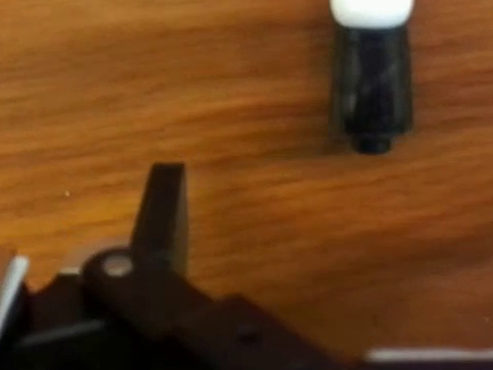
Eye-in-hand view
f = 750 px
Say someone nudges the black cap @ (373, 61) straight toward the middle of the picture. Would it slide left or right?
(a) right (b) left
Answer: (b)
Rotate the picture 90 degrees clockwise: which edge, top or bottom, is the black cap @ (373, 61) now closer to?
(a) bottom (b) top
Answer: (a)
